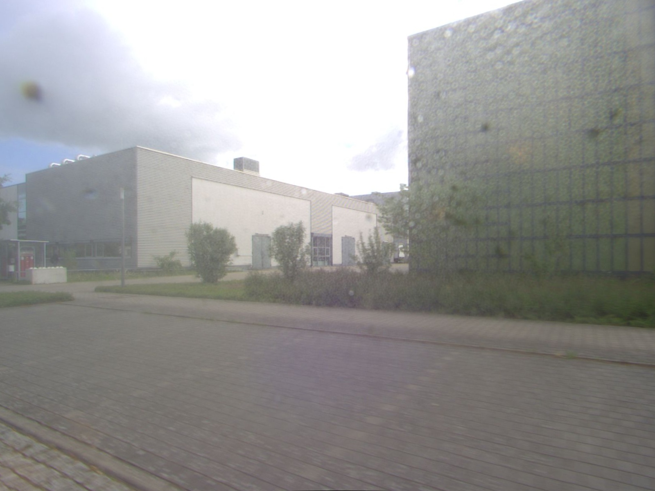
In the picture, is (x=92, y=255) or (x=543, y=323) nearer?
(x=543, y=323)

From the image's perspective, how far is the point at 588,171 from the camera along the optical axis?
13662mm

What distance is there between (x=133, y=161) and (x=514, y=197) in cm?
2498

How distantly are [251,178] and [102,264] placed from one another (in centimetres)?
1419

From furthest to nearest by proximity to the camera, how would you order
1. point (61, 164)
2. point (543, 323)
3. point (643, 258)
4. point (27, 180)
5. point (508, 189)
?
point (27, 180) → point (61, 164) → point (508, 189) → point (643, 258) → point (543, 323)

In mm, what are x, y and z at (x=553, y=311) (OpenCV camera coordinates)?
(4649, 1304, 8115)

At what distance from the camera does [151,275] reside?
26.7m

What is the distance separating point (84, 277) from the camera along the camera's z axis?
75.3ft

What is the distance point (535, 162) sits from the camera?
1456cm

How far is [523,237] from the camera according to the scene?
48.1ft

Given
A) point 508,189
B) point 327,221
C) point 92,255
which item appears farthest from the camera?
point 327,221

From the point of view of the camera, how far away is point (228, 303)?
11682 millimetres

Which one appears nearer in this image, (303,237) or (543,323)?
(543,323)

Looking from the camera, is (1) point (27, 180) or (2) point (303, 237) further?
(1) point (27, 180)

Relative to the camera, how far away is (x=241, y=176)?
36349mm

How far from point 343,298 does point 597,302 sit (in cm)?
573

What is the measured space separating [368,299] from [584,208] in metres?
8.83

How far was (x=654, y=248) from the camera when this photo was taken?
12596mm

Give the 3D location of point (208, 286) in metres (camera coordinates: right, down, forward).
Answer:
(-4.77, 1.59, 16.29)

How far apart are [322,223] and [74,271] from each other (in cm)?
2717

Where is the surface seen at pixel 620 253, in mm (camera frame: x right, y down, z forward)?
(9704, 260, 13075)

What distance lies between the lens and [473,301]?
29.2 ft

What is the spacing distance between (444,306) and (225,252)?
1195 cm
